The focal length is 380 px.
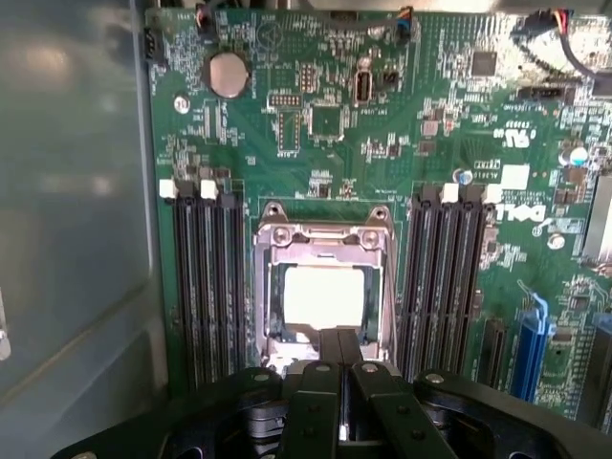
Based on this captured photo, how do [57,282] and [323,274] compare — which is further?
[323,274]

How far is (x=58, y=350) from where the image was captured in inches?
5.20

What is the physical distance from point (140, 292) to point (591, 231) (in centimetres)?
23.1

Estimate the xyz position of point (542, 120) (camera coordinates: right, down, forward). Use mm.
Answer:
(115, -55, 181)

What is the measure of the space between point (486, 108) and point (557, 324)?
0.411 feet

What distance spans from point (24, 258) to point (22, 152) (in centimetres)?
3.2

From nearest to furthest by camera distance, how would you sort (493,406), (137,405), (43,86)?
1. (493,406)
2. (43,86)
3. (137,405)

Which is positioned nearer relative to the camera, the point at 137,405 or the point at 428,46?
the point at 428,46

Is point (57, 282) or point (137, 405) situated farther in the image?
point (137, 405)

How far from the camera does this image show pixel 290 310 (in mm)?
203

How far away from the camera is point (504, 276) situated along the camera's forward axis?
0.660 feet

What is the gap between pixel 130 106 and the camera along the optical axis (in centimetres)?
17.4

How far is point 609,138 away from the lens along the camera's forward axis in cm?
18.1

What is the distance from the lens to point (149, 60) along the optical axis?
179 millimetres

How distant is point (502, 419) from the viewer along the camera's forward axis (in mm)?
85

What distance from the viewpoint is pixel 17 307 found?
0.369 feet

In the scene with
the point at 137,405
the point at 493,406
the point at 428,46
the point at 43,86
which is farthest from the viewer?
the point at 137,405

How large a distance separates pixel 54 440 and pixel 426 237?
0.179m

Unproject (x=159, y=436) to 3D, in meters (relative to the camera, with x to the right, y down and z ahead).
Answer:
(-0.030, 0.042, 0.077)

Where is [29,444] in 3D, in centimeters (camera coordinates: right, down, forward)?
(-9.0, 6.8, 12.1)

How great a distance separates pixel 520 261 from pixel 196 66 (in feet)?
0.637

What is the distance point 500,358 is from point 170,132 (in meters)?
0.212

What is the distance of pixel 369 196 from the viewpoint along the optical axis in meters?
0.194
